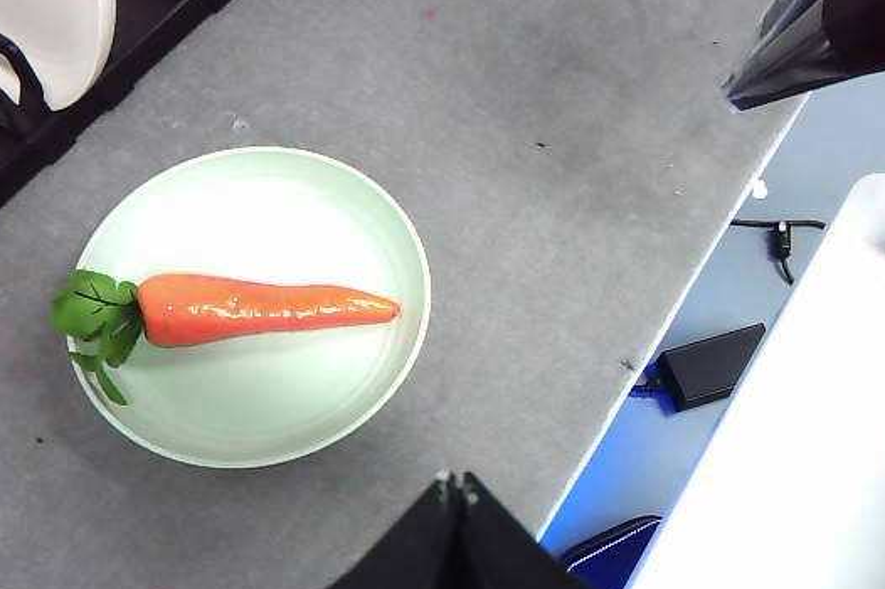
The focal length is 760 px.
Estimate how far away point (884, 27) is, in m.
0.189
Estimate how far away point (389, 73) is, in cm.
52.0
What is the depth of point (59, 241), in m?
0.467
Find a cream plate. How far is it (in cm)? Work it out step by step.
Position in the image: (278, 216)
Edges: (252, 148), (252, 465)
Span in the image = 465 - 148 = 317 px
Real span ≈ 19.0 cm
Distance from the camera = focal length × real span / span in the image = 760 × 19.0 / 317 = 45.6 cm
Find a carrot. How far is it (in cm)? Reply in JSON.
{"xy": [180, 308], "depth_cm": 40.4}
